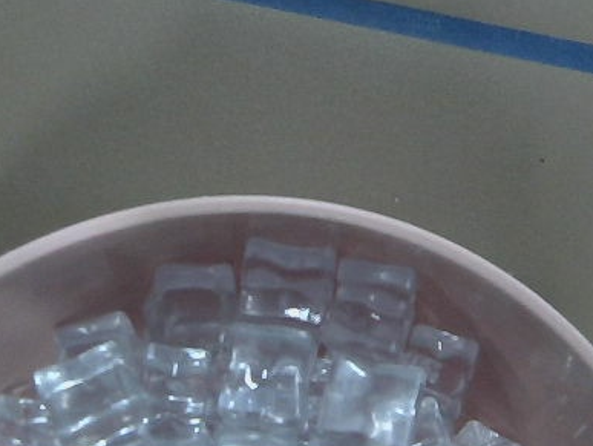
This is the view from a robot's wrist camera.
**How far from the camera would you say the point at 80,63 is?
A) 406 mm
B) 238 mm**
B) 238 mm

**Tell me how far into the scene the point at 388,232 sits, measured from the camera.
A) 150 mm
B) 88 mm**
A) 150 mm

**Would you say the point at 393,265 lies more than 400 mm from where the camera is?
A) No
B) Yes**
A) No

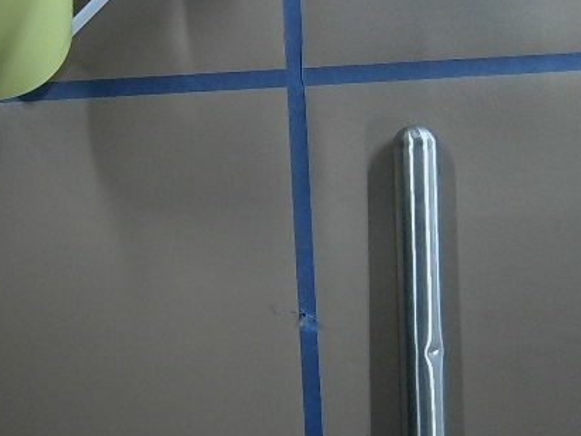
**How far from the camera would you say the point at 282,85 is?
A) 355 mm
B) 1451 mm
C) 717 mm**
A) 355 mm

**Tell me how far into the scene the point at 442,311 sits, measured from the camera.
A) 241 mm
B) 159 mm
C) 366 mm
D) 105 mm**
C) 366 mm

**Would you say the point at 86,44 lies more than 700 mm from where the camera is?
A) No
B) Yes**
A) No

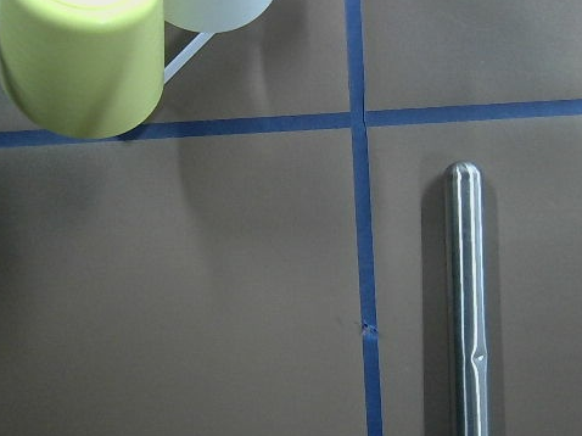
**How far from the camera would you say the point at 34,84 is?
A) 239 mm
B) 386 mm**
A) 239 mm

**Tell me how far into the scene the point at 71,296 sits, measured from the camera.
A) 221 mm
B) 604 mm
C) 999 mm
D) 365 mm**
D) 365 mm

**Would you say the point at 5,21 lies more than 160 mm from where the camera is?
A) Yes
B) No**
A) Yes

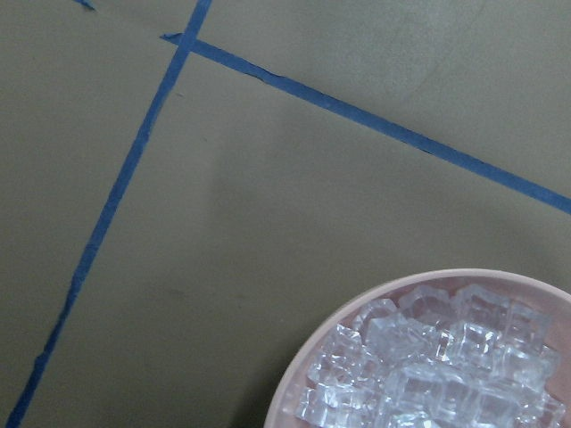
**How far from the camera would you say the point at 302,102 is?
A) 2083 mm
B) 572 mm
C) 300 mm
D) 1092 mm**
C) 300 mm

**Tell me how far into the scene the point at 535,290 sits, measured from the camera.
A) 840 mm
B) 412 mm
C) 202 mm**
C) 202 mm

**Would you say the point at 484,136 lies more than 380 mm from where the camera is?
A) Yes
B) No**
B) No

